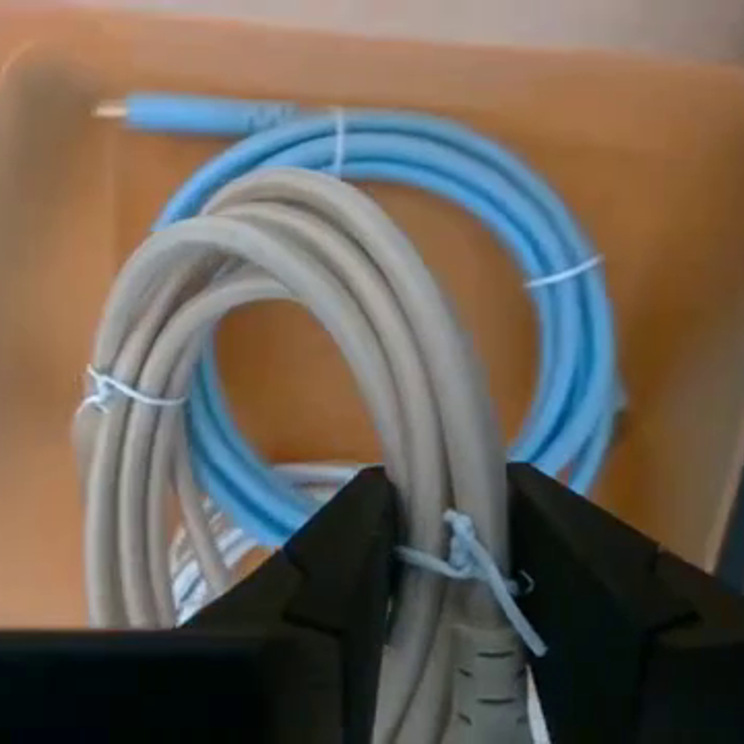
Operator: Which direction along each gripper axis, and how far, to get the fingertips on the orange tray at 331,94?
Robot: 2.4 cm left, then 6.5 cm up, then 11.8 cm forward
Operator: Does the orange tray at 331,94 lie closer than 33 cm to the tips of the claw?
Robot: Yes
